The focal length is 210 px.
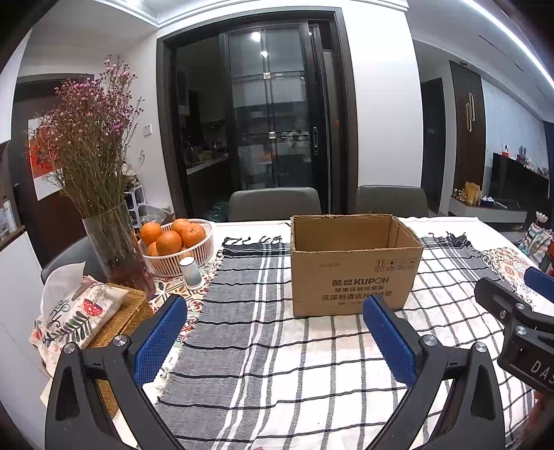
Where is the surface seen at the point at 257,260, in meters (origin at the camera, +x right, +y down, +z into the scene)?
(-0.048, 0.069, 0.583)

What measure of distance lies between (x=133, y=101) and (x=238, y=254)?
184.2 centimetres

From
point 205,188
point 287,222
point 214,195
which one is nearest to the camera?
point 287,222

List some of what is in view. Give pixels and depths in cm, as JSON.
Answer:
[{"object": "woven box", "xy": [134, 303], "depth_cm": 30.7}, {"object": "small white cylinder", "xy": [191, 273], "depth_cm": 46.7}, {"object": "open brown cardboard box", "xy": [353, 270], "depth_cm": 32.3}]

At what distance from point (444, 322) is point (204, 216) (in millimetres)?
2284

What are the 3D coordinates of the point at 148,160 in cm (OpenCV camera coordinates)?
(-112.3, -66.6, 156.4)

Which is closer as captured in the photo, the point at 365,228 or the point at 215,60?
the point at 365,228

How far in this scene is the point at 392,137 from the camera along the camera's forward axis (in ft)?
4.31

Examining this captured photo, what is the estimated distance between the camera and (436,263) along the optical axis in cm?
47.2

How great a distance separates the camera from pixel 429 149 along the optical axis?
2434mm

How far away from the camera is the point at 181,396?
0.23 metres

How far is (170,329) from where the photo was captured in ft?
0.29

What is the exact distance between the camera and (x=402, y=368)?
2.34 inches

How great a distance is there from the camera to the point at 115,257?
14.65 inches

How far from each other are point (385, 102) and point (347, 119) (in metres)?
0.35

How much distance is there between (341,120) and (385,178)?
0.56 metres

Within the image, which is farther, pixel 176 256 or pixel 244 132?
pixel 244 132

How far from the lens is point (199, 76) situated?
1.59 meters
